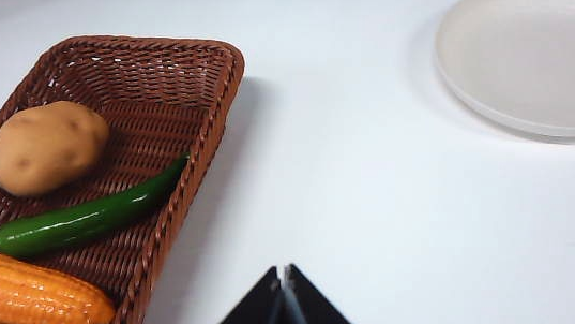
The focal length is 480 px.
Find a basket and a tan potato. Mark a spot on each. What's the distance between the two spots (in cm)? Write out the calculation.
Basket: pixel (164, 92), depth ≈ 44.3 cm
Tan potato: pixel (47, 144), depth ≈ 35.1 cm
Gap across the image ≈ 8.2 cm
Depth gap = 44.3 - 35.1 = 9.2 cm
Total distance = sqrt(gap across the image^2 + depth gap^2) = sqrt(8.2^2 + 9.2^2) = 12.3 cm
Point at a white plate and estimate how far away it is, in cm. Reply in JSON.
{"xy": [526, 46], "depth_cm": 44.2}
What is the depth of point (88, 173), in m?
0.400
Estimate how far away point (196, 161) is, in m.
0.335
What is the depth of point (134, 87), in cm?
44.7
